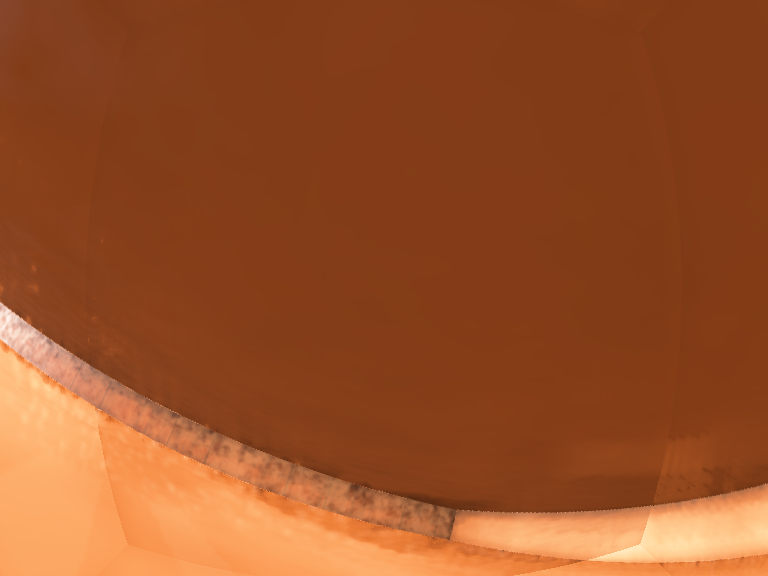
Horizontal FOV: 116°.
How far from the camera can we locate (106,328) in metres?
0.468

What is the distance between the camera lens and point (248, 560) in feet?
0.438

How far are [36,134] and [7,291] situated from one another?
102.0 centimetres

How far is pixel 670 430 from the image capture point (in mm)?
242

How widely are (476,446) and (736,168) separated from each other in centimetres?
37.8

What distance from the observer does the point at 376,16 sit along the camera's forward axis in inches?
3.16

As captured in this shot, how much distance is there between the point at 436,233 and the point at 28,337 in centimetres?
183.7

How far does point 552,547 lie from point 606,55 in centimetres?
119.4

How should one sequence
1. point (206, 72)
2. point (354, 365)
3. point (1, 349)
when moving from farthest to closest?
point (1, 349) > point (354, 365) > point (206, 72)

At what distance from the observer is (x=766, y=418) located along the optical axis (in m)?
0.189

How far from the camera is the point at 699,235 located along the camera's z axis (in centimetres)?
10.1

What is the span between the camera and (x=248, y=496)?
0.562 meters

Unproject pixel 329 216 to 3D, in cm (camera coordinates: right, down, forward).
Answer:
(-2.2, -2.9, 14.9)

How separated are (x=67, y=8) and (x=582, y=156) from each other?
195mm

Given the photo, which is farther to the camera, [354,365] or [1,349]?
[1,349]

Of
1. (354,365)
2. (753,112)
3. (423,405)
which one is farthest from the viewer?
(423,405)

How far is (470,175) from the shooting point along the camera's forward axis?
0.379ft

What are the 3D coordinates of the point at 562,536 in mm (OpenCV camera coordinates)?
(506, 704, 831)

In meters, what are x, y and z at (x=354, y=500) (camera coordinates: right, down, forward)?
(-0.115, 0.827, 1.314)

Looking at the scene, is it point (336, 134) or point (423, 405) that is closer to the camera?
point (336, 134)

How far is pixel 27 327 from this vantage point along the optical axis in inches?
44.21

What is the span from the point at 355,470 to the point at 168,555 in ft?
2.915

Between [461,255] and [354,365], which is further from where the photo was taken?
[354,365]
